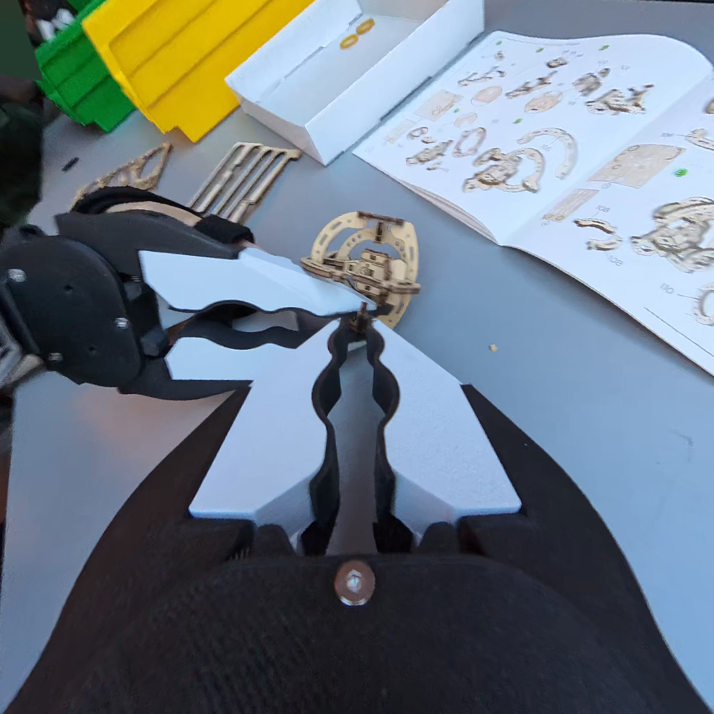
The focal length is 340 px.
Operator: Can you estimate how far the spot at [3, 147] is from the spot at [404, 248] in mm? Return JSON.
Robot: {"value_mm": 823}
Operator: Who is nearer to the camera, the spot at [8, 220] or the spot at [294, 197]? Return JSON.
Robot: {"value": "spot at [294, 197]"}
Operator: closer to camera: the spot at [3, 147] or the spot at [404, 248]? Return JSON.
Robot: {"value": "spot at [404, 248]"}
Operator: What's the camera's distance to the spot at [607, 334] in mm? Return JSON.
Robot: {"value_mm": 138}
Operator: I need the actual distance from the spot at [607, 334] to the spot at [296, 63], not the on-screen one. Give it in mm. Return JSON.
Robot: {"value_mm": 414}
Operator: Let me know the depth of the spot at [296, 63]. Give it in mm. Return JSON.
Robot: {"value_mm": 356}
Operator: If I'm looking through this camera, how far away is the spot at [518, 340] in mm? Return JSON.
Robot: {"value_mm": 151}
